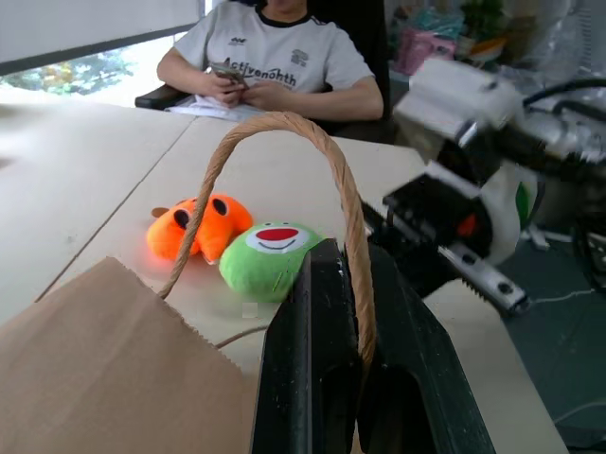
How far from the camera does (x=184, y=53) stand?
3.363 feet

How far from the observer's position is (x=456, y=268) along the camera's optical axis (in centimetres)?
17.9

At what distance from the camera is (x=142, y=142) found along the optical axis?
1.831 ft

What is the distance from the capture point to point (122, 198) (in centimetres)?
43.4

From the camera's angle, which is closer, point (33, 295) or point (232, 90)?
point (33, 295)

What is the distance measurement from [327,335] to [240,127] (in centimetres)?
5.6

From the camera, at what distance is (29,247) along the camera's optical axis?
1.144ft

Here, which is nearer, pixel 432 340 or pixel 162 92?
pixel 432 340

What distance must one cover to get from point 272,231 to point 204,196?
0.661ft

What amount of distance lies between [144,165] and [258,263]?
0.285 m

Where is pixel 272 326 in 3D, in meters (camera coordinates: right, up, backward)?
(-0.005, -0.018, -0.068)

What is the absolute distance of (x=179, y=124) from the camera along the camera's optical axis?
63.0 centimetres

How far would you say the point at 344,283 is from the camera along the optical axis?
70mm

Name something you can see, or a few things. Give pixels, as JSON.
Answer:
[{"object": "cord handle", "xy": [337, 165]}]

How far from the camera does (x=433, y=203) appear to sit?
0.617 feet

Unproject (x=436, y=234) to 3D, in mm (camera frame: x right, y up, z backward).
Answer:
(63, -3, -177)

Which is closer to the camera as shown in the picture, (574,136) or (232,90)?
(574,136)

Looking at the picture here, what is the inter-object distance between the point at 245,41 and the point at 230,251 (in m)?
0.861
